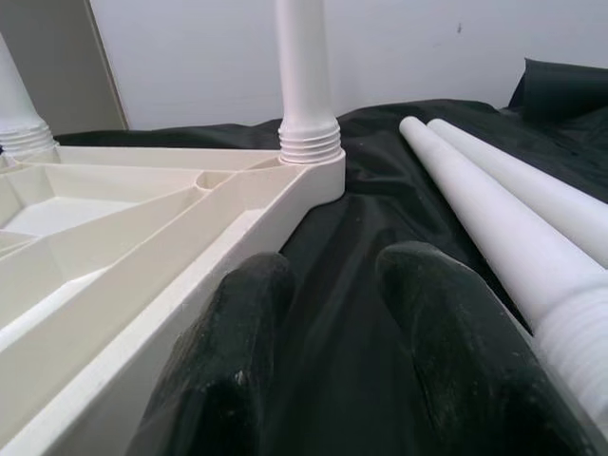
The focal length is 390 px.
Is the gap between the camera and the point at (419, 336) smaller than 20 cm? Yes.
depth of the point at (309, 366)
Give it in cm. About 13.0 cm.
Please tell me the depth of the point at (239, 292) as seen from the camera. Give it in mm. About 73 mm.
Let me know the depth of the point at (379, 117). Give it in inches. About 19.2 in.
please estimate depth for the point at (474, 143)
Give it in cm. About 31.3 cm.
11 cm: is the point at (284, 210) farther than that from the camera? Yes.
